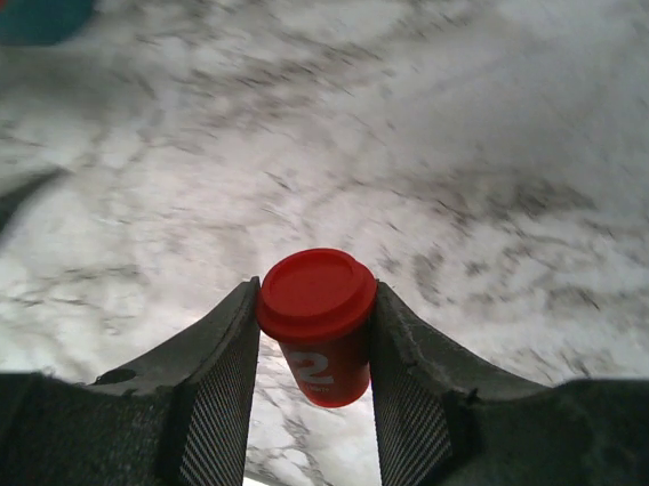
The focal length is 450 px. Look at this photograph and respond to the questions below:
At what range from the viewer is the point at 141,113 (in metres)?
0.303

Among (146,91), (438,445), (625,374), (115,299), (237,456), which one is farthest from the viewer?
(115,299)

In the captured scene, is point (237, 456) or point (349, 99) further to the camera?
point (349, 99)

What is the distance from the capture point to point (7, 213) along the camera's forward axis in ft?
1.136

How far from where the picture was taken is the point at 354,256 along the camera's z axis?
0.270 metres

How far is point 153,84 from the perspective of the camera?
0.298 metres

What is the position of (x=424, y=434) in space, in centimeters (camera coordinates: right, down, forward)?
(1.6, 3.0, 7.0)

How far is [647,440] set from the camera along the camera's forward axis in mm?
32

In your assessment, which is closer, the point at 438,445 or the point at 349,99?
the point at 438,445

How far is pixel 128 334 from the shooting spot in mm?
324

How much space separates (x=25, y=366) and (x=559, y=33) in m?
0.436

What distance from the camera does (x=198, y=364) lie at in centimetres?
8.1

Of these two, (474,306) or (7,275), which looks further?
(7,275)

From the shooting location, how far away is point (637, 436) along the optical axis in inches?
1.27

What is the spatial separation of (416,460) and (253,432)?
9.98 inches

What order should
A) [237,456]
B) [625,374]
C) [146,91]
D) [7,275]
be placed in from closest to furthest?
1. [237,456]
2. [625,374]
3. [146,91]
4. [7,275]

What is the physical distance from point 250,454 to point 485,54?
289mm

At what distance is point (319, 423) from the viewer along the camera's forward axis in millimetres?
288

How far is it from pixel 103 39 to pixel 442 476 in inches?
13.48

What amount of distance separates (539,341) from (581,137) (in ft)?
0.362

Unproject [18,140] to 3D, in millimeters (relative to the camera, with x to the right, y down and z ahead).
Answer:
(-232, -78, 336)

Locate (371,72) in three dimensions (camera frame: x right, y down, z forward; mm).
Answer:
(27, -98, 257)

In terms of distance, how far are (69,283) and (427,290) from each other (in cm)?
26.4
